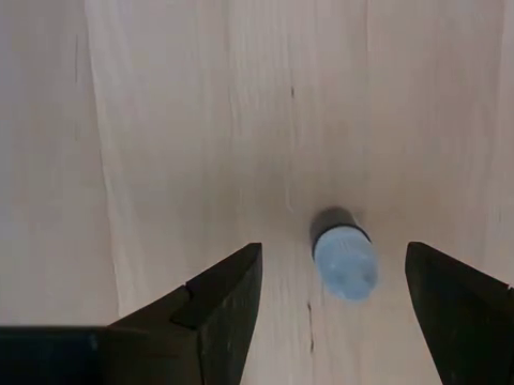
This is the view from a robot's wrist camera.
> Before I do anything, I need to know how wide the small grey-capped bottle is. Tell me briefly.
0.7in wide.
